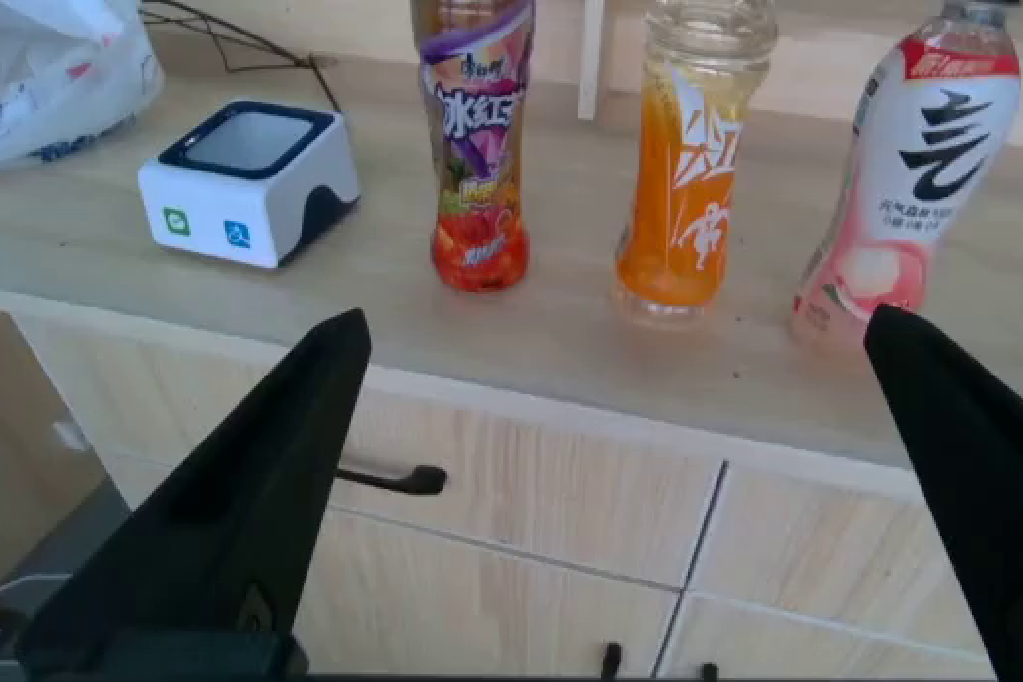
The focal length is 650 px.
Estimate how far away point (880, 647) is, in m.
0.43
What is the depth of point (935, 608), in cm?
38.8
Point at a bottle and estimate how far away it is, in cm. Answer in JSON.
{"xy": [939, 105], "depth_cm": 22.2}
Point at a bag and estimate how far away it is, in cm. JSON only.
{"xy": [54, 71], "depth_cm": 52.2}
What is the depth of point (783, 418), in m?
0.35
